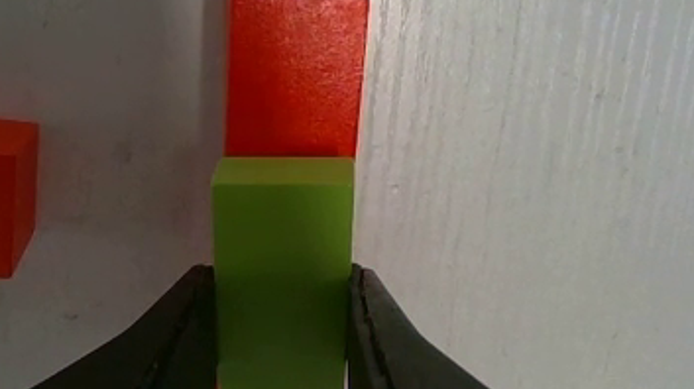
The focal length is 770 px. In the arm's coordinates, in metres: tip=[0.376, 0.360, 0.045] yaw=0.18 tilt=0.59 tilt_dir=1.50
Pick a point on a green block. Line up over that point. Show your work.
Green block: at (280, 207)
Where the gripper would land: (284, 283)
Offset right in the picture: about -0.002 m
Offset up in the picture: about 0.020 m
Picture right, in the arm's axes = (cos(yaw), sin(yaw)) = (cos(0.18), sin(0.18)) = (0.984, 0.179)
Picture up, in the arm's axes = (-sin(yaw), cos(yaw)) = (-0.179, 0.984)
Move = offset right * picture right + offset up * picture up = -0.002 * (0.984, 0.179) + 0.020 * (-0.179, 0.984) = (-0.006, 0.019) m
Target = tip + move = (0.376, 0.360) + (-0.006, 0.019) = (0.370, 0.379) m
Distance to move = sqrt((-0.006)^2 + 0.019^2) = 0.01992 m
Already lined up (within 0.02 m)? 0.01992 < 0.02, so yes
